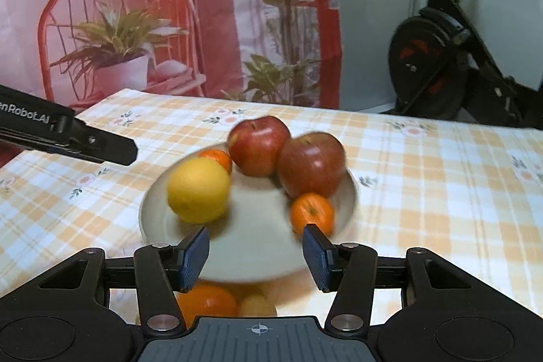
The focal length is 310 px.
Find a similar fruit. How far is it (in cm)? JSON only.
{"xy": [199, 185], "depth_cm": 25.2}
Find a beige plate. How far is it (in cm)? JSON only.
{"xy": [254, 245], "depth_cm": 25.1}
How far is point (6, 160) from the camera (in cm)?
59.7
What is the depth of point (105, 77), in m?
0.679
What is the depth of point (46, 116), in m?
0.129
